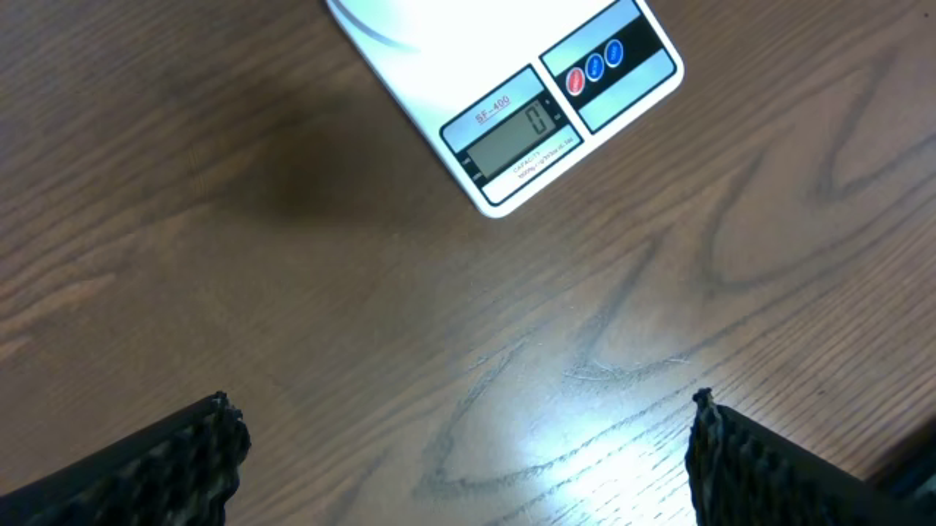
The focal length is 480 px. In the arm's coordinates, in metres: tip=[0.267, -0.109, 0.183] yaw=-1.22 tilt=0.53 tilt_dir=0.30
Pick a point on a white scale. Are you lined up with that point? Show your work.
White scale: pixel (521, 78)
Going straight down, the gripper lands at: (459, 343)
Gap right in the picture ≈ 0.033 m
Gap up in the picture ≈ 0.154 m
Picture right, in the arm's axes = (cos(yaw), sin(yaw)) = (cos(-1.22), sin(-1.22)) = (0.344, -0.939)
Picture up, in the arm's axes = (-sin(yaw), cos(yaw)) = (0.939, 0.344)
Move = gap right × picture right + gap up × picture up = 0.033 × (0.344, -0.939) + 0.154 × (0.939, 0.344) = (0.156, 0.022) m
Goal = tip + move = (0.267, -0.109) + (0.156, 0.022) = (0.423, -0.087) m
Length of the move = √(0.156² + 0.022²) = 0.158 m
Lined up (within 0.02 m)? 0.158 ≥ 0.02, so no
